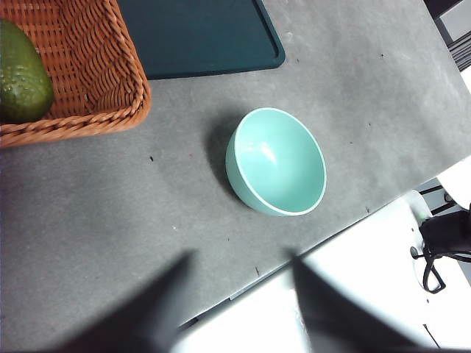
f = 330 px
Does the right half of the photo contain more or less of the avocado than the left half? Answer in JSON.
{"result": "less"}
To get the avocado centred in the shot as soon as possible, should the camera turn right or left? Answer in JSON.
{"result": "left"}
